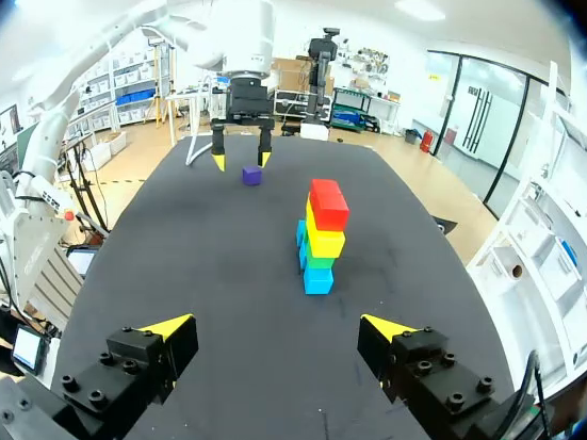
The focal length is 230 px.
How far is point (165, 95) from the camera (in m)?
3.075
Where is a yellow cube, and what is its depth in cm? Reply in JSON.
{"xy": [327, 244], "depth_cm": 24.0}
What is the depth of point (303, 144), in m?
0.676
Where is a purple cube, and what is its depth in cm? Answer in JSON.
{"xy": [251, 173], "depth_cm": 44.2}
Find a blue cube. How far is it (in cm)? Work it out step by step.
Pixel: (318, 279)
Endpoints: (304, 280), (332, 280)
Size in the image = 332 - 304 = 28 px
Real size ≈ 3.5 cm
Depth = focal length · real size / size in the image = 230 · 3.5 / 28 = 28.8 cm
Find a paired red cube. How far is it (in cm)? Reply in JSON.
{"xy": [327, 201], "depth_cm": 23.3}
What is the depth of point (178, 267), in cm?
28.9
